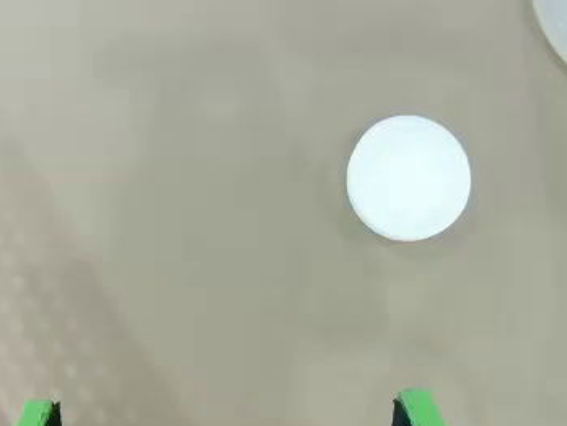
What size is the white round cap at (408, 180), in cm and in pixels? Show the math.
True span ≈ 5.3 cm
Edges: (408, 116), (408, 240)
Span in pixels = 240 − 116 = 124 px
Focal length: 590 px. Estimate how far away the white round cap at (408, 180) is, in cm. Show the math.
Distance = focal length × true span ÷ span in pixels = 590 × 5.3 ÷ 124 = 25.2 cm
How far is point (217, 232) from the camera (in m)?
0.255
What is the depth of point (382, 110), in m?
0.254
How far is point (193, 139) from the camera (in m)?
0.261
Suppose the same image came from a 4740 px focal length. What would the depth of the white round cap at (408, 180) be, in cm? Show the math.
Distance = focal length × true span ÷ span in pixels = 4740 × 5.3 ÷ 124 = 202.6 cm
